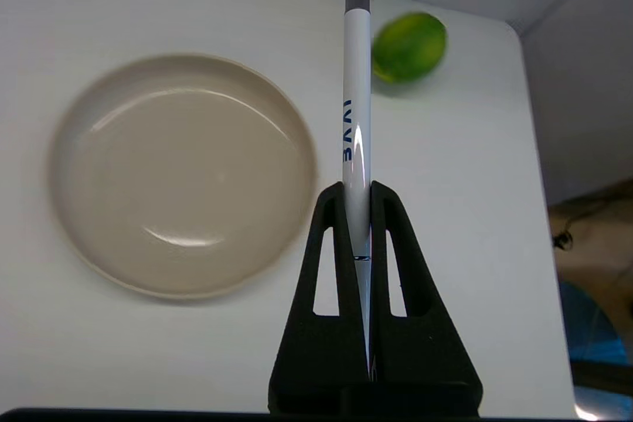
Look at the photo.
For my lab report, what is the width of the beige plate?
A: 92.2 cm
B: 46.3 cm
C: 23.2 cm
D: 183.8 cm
C
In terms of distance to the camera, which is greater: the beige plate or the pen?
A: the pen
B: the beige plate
B
